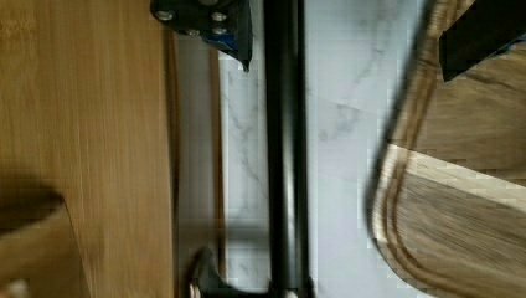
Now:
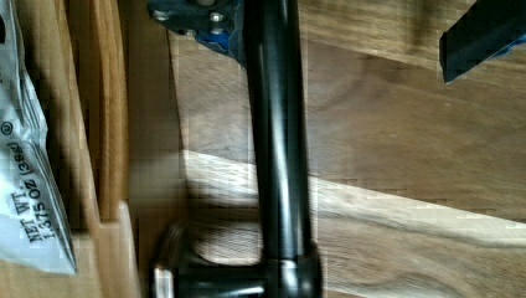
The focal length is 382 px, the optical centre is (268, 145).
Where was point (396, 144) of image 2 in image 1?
out of view
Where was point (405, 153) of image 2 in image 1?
out of view
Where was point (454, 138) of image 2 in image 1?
out of view
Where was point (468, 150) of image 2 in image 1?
out of view
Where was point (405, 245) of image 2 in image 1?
out of view
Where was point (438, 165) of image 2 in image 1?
out of view
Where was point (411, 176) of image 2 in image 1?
out of view
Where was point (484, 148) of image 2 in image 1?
out of view
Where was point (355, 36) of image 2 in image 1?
out of view
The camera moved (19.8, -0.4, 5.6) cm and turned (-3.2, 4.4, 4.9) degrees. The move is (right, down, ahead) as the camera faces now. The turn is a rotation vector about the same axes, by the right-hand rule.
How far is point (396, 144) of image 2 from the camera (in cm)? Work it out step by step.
In image 1: out of view, so can't triangulate
Depth ≈ 21.9 cm
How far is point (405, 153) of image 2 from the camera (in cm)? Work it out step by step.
In image 1: out of view, so can't triangulate
Depth ≈ 21.9 cm
